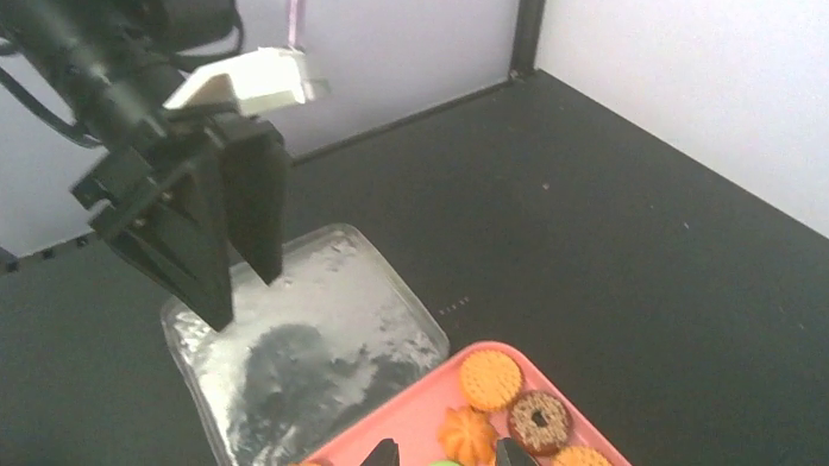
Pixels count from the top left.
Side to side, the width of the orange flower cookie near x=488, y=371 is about 4 cm.
